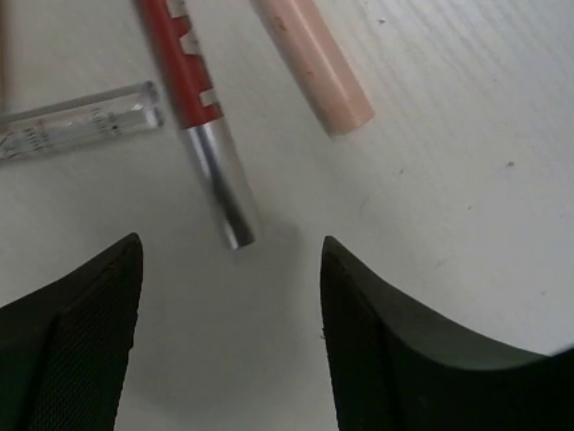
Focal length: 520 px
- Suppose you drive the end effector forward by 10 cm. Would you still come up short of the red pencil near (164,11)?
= no
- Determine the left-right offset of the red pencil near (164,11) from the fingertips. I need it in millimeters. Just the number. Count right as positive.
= -18
